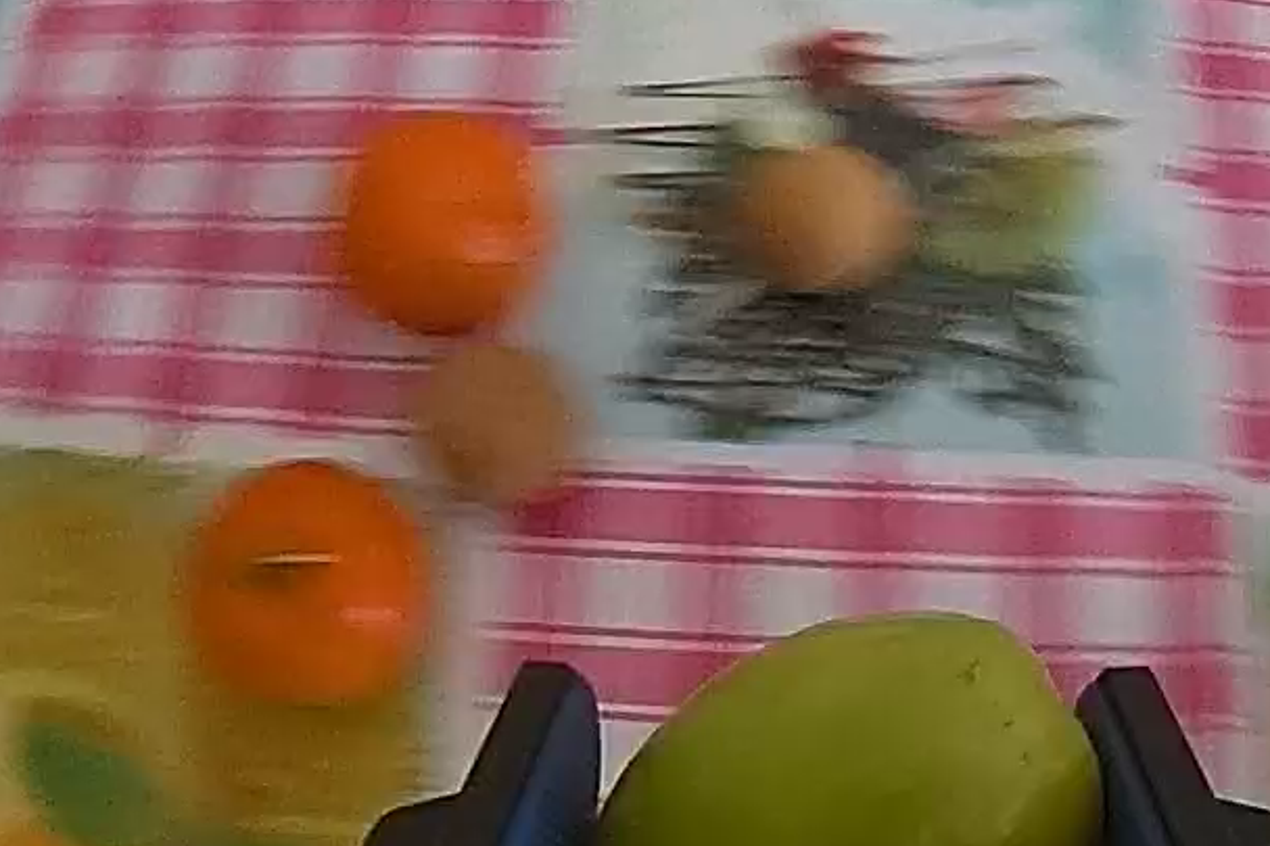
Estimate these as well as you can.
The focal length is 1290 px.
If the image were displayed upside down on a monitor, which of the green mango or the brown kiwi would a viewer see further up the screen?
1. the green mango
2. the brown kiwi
1. the green mango
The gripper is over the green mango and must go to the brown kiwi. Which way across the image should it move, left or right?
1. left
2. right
1. left
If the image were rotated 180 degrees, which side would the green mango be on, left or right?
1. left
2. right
1. left
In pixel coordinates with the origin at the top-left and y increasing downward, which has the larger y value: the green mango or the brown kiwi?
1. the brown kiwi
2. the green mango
2. the green mango
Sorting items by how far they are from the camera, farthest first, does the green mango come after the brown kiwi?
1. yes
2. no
1. yes
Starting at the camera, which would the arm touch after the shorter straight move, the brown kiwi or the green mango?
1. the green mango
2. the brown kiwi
1. the green mango
